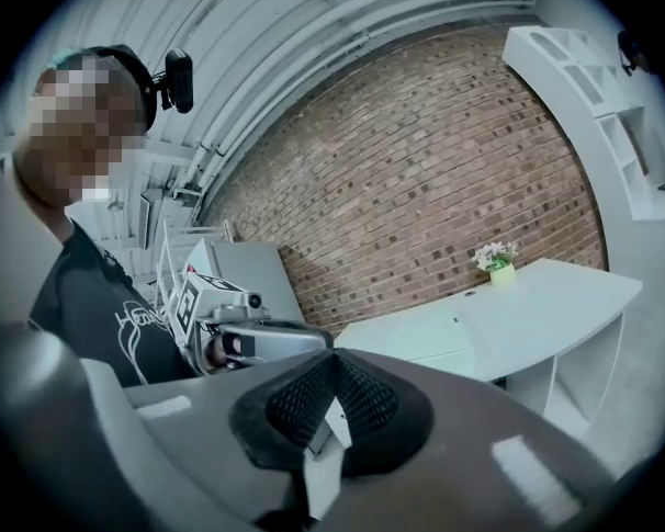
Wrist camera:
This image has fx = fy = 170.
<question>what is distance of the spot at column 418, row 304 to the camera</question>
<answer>approximately 34 inches</answer>
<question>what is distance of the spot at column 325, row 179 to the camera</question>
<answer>approximately 41 inches</answer>
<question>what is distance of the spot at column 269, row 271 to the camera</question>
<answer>approximately 43 inches</answer>
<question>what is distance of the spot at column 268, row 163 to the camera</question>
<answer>approximately 49 inches</answer>
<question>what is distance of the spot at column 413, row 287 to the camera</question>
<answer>approximately 35 inches</answer>
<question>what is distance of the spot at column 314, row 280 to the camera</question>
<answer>approximately 46 inches</answer>
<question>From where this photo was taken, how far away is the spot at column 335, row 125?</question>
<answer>approximately 37 inches</answer>
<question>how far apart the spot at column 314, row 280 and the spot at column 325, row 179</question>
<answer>approximately 28 inches</answer>
